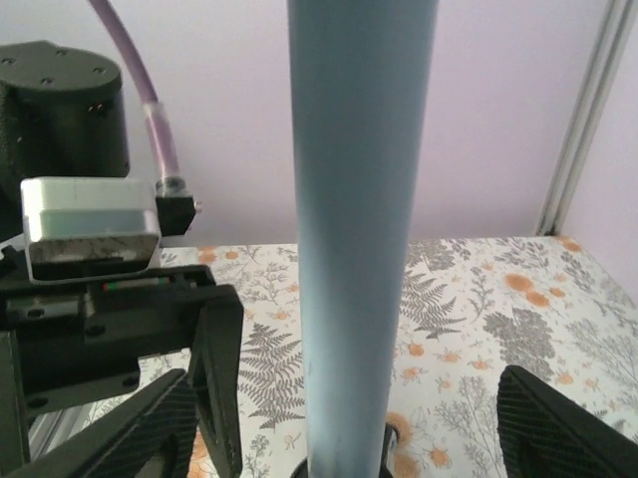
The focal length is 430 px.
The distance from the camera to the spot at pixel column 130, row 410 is 7.5 centimetres.
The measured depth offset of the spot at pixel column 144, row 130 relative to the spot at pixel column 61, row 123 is 46.7 centimetres.
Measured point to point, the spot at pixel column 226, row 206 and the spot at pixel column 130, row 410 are 68.9 centimetres apart.
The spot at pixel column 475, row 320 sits 56.5 centimetres from the camera.
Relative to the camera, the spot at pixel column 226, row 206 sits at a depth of 74.7 centimetres.
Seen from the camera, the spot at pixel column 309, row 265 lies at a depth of 7.7 centimetres.
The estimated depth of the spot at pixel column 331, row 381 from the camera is 8.9 centimetres.
